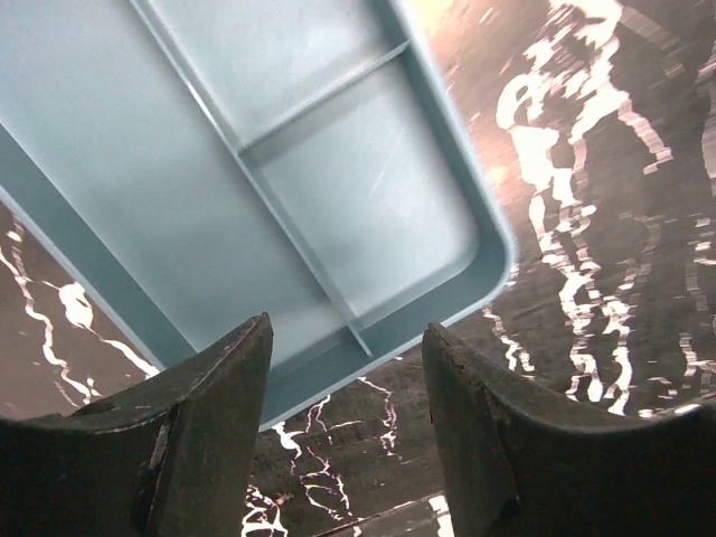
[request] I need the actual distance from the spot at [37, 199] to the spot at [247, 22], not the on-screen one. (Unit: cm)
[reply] 10.3 cm.
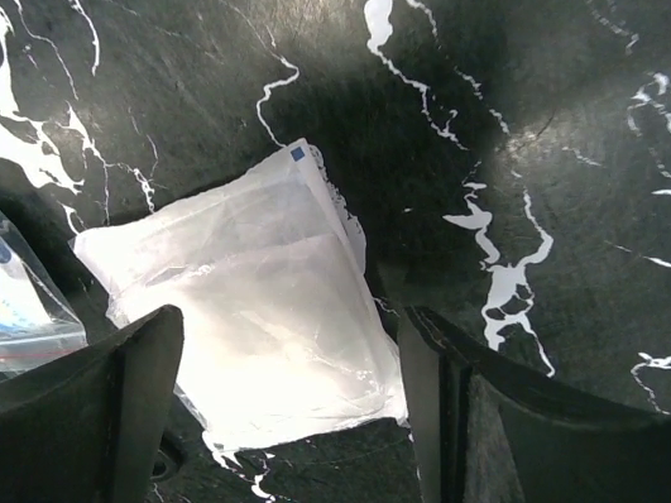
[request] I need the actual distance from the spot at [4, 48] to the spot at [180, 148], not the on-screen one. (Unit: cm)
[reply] 5.9 cm.
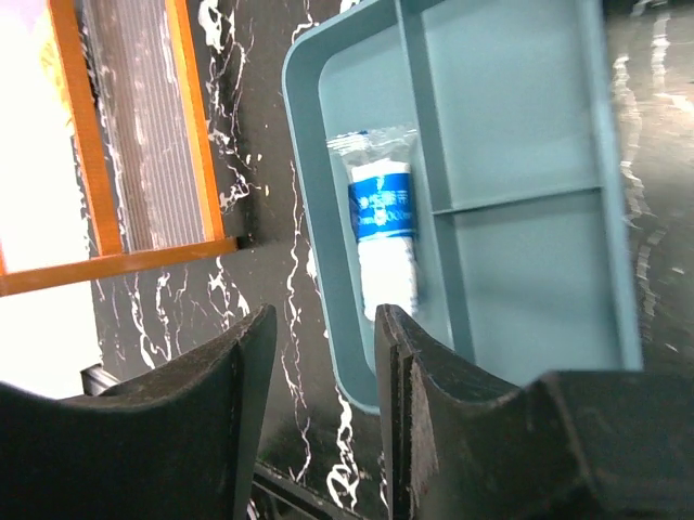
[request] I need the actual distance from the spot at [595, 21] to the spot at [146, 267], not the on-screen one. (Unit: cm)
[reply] 25.6 cm.
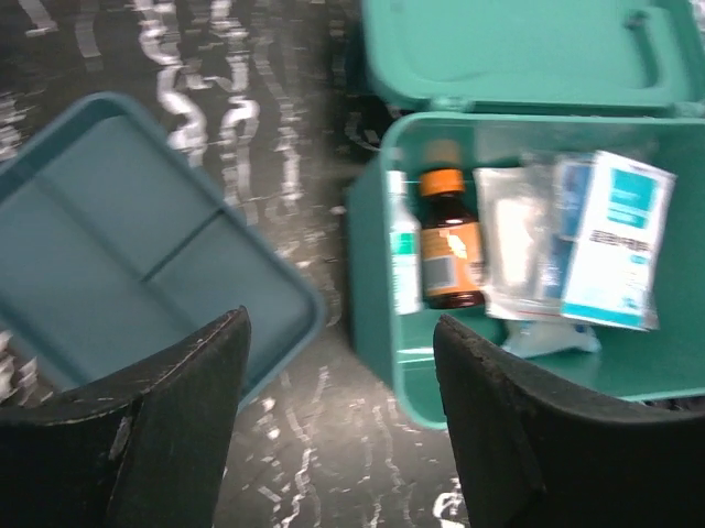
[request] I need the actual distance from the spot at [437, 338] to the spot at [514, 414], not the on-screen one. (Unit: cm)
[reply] 6.3 cm.
